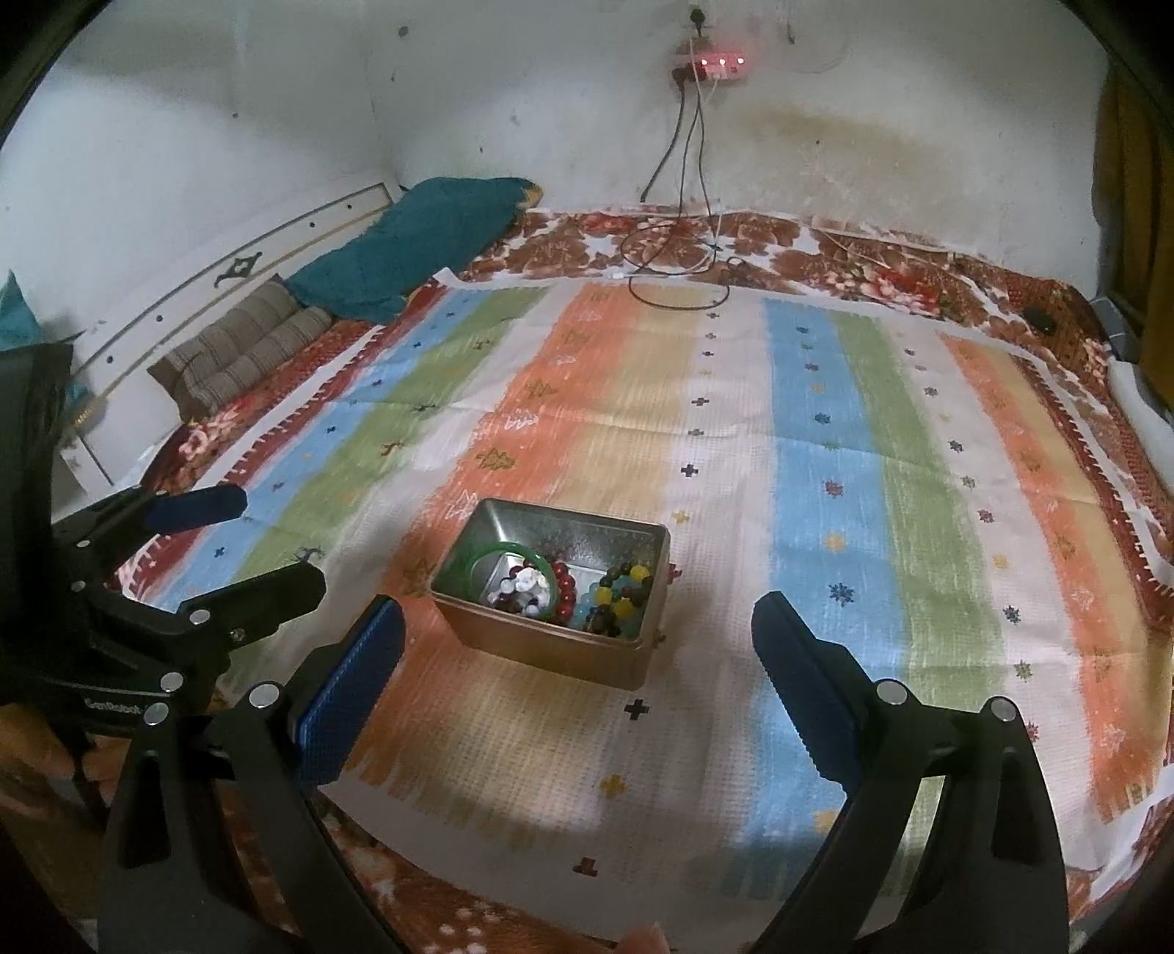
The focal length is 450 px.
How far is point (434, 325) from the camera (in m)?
0.726
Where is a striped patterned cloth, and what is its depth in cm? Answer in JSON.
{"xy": [886, 468], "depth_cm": 38.5}
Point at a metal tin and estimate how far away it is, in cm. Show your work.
Position in the image: (588, 541)
Opposite edges: (533, 664), (563, 510)
Size in the image = √((563 - 533)² + (664 - 510)²) = 157 px
Physical size ≈ 10.9 cm
Distance = focal length · physical size / size in the image = 450 · 10.9 / 157 = 31.2 cm
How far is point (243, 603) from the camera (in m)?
0.101
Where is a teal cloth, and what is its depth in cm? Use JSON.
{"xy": [442, 223], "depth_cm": 88.1}
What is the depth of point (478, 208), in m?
0.935
